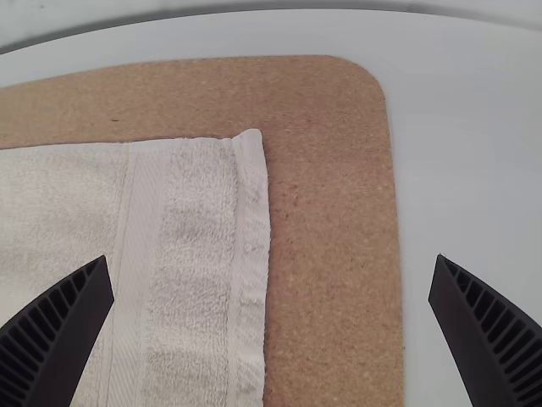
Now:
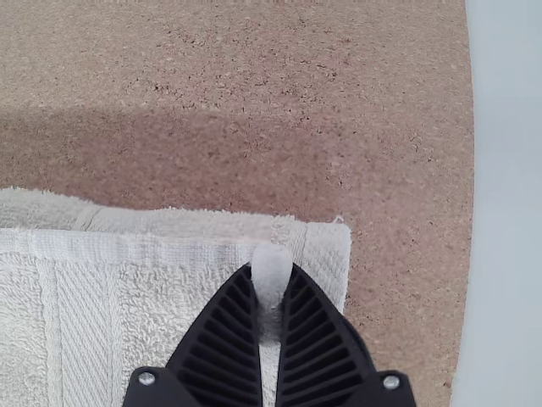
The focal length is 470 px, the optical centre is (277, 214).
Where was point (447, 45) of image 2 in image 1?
[374, 171]
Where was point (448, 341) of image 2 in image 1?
[392, 390]
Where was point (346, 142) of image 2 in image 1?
[299, 262]
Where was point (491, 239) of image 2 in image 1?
[420, 312]
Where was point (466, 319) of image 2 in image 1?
[406, 373]
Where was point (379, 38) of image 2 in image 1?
[320, 179]
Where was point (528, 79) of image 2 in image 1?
[449, 179]
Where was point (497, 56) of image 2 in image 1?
[419, 168]
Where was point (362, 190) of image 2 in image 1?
[314, 293]
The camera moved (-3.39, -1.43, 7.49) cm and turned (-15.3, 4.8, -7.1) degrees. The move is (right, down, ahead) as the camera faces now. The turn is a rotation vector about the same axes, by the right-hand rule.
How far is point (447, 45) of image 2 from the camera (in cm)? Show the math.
In image 1: (374, 171)
Lens distortion: too large to triangulate
Depth by eye ~ 18.3 cm
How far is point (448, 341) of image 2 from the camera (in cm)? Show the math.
In image 1: (392, 390)
Lens distortion: too large to triangulate
Depth by eye ~ 16.4 cm
